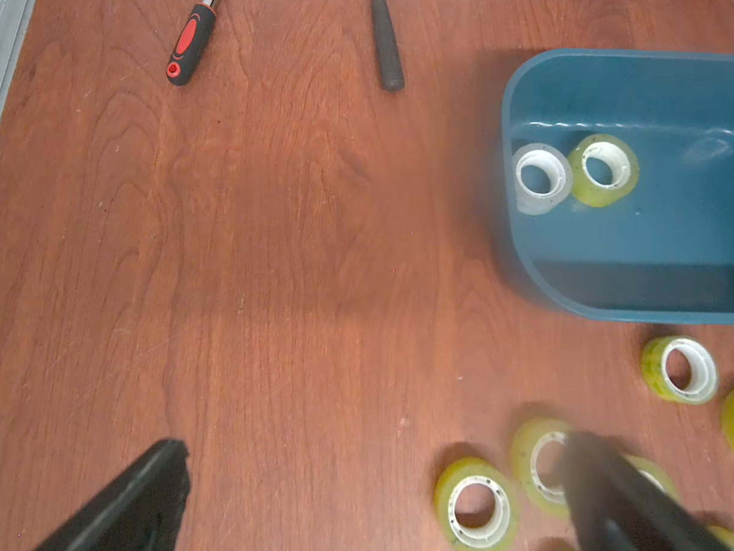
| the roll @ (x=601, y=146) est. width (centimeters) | 5 |
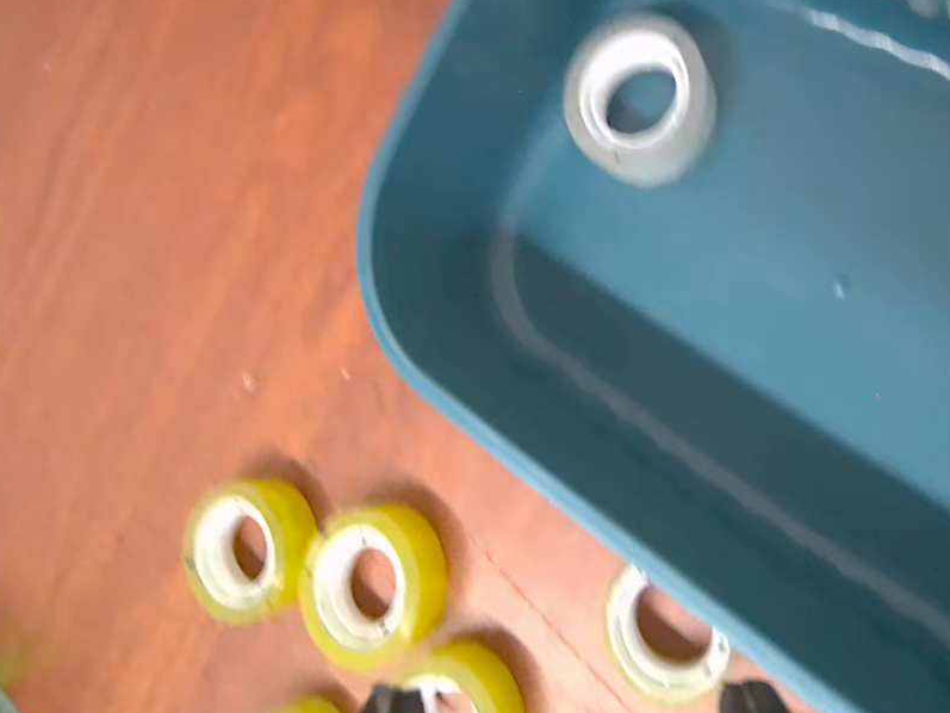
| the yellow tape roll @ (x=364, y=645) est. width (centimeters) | 5 |
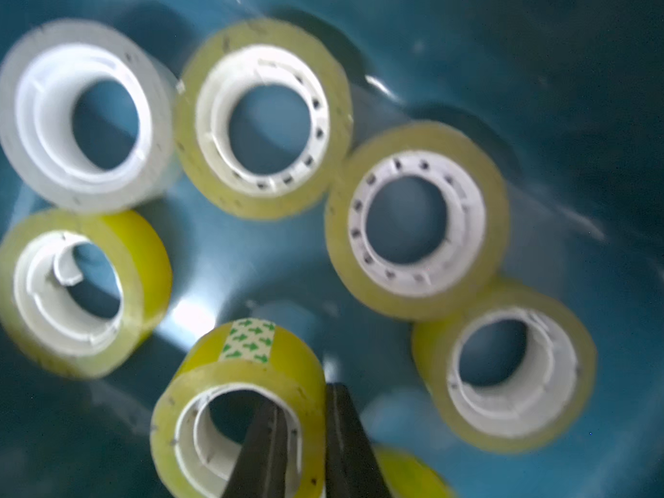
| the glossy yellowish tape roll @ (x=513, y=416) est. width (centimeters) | 5 |
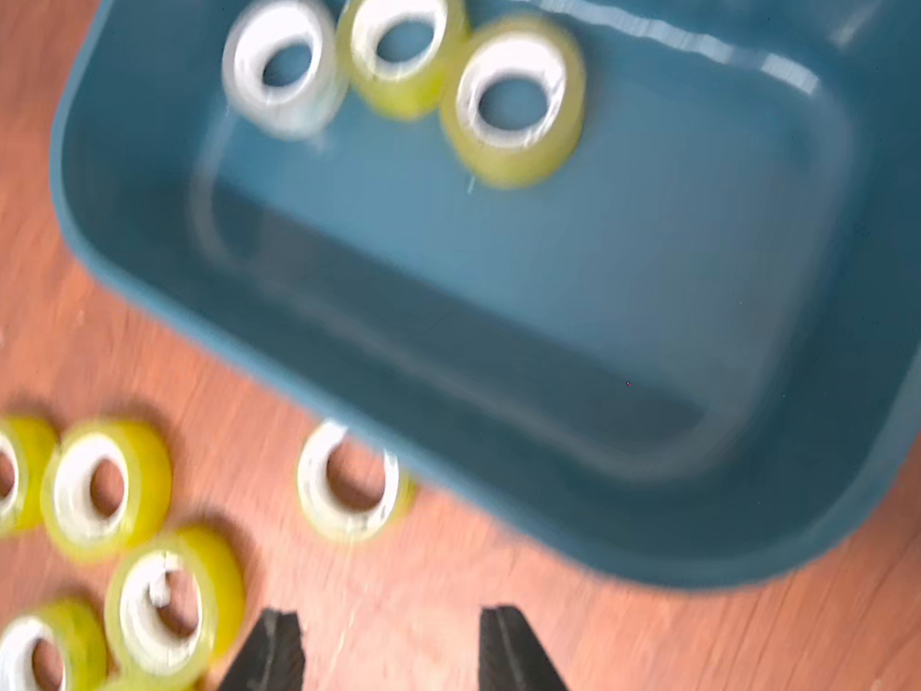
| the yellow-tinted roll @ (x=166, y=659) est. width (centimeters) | 5 |
